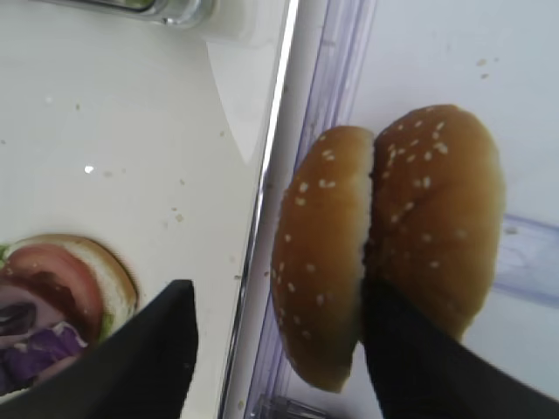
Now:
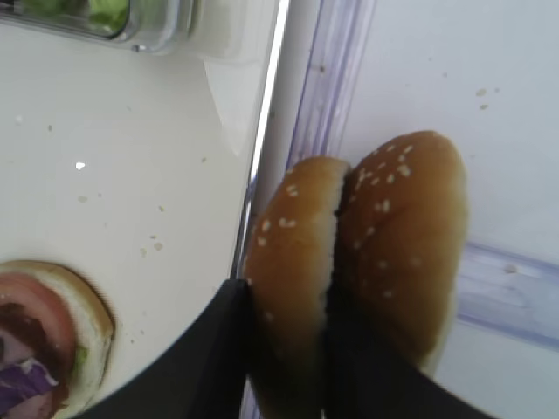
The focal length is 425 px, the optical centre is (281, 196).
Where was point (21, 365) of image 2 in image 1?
[52, 328]
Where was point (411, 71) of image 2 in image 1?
[417, 44]
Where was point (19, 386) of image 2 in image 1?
[50, 348]
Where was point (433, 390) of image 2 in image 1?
on the gripper
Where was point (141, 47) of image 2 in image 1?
[169, 20]
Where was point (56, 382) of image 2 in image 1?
[85, 344]
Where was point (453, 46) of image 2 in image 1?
[456, 20]
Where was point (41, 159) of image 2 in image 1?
[68, 137]
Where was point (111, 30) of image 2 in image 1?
[140, 5]
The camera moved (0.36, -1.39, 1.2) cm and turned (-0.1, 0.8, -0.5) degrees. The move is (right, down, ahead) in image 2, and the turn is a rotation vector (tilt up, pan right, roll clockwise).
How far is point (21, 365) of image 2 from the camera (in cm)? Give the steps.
Same point in image 1: (52, 328)
Lens distortion: small
Without the rotation = (52, 328) rotated by (0.1, -0.8, 0.5) degrees = (43, 326)
Shift in y = 326 - 365 = -39 px
Pixels from centre = 326 - 196 = 130 px
Depth = (focal length * move down - pixels from centre * move ahead) / shift = (425 * (-1.39) - 130 * 1.2) / (-39) = (-590.75 - 156) / (-39) = -746.75 / (-39) = 19.1 cm
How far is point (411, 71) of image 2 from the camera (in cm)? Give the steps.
Same point in image 1: (417, 44)
Lens distortion: small
Without the rotation = (417, 44) rotated by (0.1, -0.8, 0.5) degrees = (412, 45)
Shift in y = 45 - 71 = -26 px
Pixels from centre = 45 - 196 = -151 px
Depth = (focal length * move down - pixels from centre * move ahead) / shift = (425 * (-1.39) - (-151) * 1.2) / (-26) = (-590.75 - (-181.2)) / (-26) = -409.55 / (-26) = 15.8 cm
